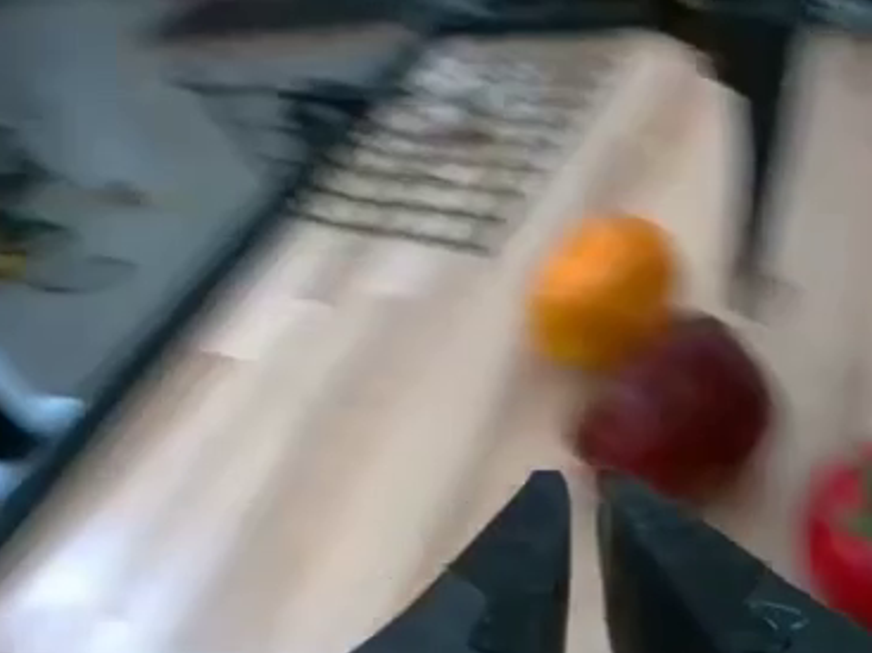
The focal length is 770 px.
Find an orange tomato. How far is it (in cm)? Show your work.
Pixel: (604, 286)
Endpoints: (589, 370), (615, 215)
Span in the image = sqrt((615 - 589)**2 + (370 - 215)**2) = 157 px
True span ~ 7.8 cm
Distance from the camera = focal length * true span / span in the image = 770 * 7.8 / 157 = 38.3 cm
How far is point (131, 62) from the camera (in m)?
3.346
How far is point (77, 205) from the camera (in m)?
2.569
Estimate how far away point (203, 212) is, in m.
2.339
